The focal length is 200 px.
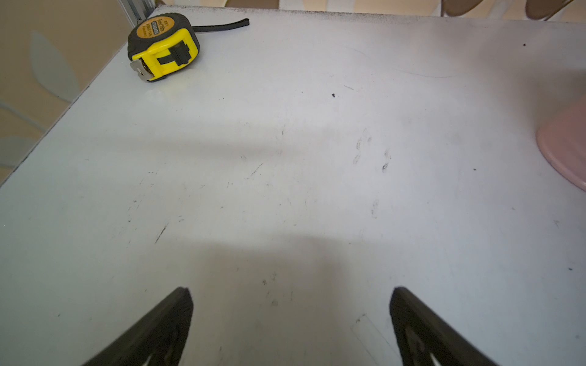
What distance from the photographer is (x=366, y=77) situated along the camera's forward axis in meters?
0.236

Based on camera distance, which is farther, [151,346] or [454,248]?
[454,248]

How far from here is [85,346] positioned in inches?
4.57

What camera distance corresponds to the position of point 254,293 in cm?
12.9

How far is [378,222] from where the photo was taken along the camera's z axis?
151mm

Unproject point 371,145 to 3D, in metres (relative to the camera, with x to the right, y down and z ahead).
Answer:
(0.073, -0.031, 0.187)

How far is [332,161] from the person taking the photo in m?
0.179

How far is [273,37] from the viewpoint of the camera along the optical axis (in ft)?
0.915

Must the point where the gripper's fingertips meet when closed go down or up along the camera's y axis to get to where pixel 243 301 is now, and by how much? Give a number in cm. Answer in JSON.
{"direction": "down", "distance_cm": 1.9}

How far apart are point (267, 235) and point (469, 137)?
205 millimetres

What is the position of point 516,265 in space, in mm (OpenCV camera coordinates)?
(151, 52, 137)

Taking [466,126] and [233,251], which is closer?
[233,251]

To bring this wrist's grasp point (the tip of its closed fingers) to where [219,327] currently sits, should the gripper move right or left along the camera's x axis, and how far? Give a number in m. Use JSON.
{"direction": "left", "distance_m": 0.043}

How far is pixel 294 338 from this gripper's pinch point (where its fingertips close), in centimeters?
4.0

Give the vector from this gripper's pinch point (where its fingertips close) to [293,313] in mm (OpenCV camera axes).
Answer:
(1, 24, 29)

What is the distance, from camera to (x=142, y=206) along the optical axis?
6.22 inches

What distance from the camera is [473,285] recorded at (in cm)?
13.1

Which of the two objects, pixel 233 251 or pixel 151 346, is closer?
pixel 151 346

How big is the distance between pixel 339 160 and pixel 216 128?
11.9cm

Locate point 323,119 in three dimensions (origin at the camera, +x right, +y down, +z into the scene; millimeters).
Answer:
(31, -59, 203)

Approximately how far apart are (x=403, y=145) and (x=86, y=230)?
263 mm

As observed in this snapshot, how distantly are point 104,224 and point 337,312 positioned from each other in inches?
6.87

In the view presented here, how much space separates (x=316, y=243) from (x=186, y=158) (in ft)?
0.429

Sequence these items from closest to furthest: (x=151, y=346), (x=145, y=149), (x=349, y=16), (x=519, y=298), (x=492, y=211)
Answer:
(x=151, y=346) → (x=519, y=298) → (x=492, y=211) → (x=145, y=149) → (x=349, y=16)

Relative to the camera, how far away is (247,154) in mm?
182

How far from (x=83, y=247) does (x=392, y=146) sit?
25.3 centimetres

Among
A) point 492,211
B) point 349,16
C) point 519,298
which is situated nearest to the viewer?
point 519,298
